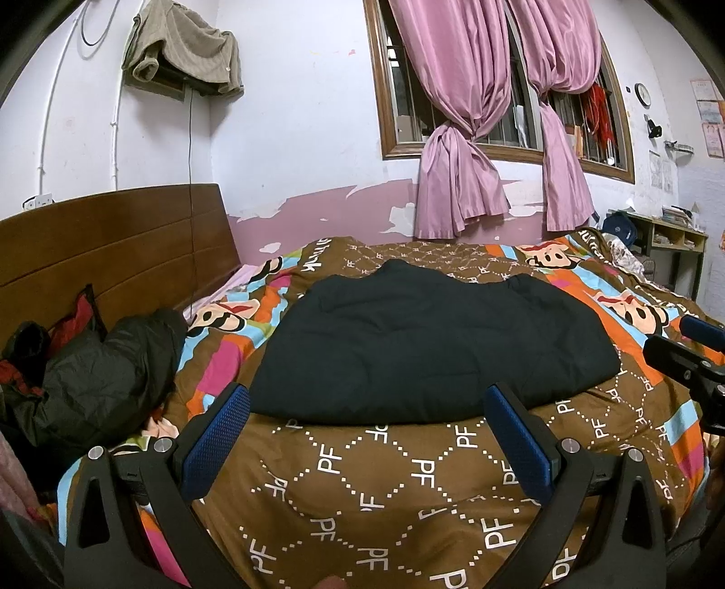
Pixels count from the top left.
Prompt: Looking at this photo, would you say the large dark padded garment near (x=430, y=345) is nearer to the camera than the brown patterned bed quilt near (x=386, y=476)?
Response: no

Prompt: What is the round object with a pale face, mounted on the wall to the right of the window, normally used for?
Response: Telling the time

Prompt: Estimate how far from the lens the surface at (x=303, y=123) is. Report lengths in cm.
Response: 115.6

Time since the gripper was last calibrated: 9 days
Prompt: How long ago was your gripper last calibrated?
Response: 9 days ago

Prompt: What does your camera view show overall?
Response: It shows a bedroom with a dark padded item spread out on a bed, your gripper in the foreground, and a curtained window in the wall behind.

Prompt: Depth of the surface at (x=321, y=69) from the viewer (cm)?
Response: 102.8

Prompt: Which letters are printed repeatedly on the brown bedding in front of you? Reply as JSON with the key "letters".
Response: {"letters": "PF"}

